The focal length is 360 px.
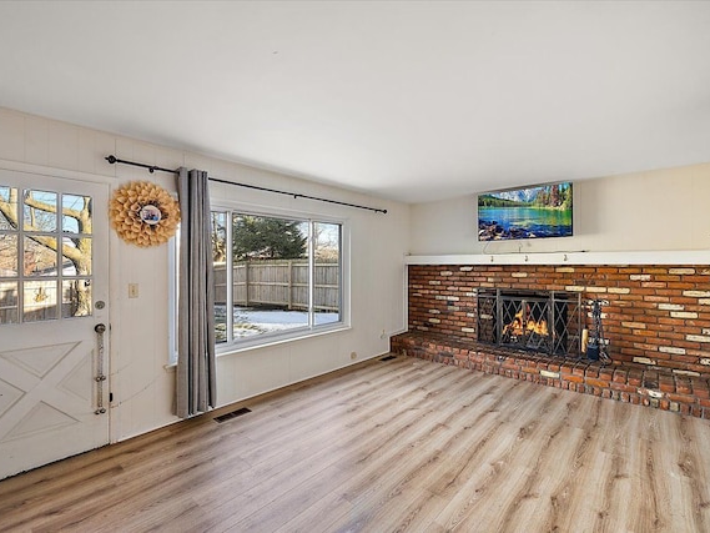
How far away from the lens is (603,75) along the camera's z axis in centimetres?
200

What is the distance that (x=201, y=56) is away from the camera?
5.66ft

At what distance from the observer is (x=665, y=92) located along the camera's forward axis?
2.22m

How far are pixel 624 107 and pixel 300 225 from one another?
312cm

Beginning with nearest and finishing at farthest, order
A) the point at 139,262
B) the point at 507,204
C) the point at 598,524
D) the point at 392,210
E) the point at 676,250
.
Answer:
the point at 598,524
the point at 139,262
the point at 676,250
the point at 507,204
the point at 392,210

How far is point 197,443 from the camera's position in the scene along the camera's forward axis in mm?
2691

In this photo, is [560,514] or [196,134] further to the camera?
[196,134]

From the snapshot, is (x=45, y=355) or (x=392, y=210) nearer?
(x=45, y=355)

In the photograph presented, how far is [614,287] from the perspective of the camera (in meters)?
4.19

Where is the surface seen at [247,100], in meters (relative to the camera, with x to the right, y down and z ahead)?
(-0.66, -1.02, 2.19)

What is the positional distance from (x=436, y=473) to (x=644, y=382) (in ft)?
8.40

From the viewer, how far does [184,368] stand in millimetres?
2950

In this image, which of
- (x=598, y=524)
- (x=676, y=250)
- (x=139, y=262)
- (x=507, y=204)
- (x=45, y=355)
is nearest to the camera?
(x=598, y=524)

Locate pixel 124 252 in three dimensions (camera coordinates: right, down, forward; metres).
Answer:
(-1.80, -0.11, 2.74)

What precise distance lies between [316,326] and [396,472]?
235 cm

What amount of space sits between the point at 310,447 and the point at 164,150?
8.72 ft

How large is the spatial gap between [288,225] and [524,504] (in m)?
3.29

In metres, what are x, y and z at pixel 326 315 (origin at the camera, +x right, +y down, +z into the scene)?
(-0.38, 0.63, 4.68)

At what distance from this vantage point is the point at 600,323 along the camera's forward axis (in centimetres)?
425

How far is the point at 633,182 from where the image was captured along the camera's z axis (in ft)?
13.4

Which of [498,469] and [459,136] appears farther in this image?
[459,136]

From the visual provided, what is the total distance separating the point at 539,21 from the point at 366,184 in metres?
2.91

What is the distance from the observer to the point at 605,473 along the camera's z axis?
2.37 m
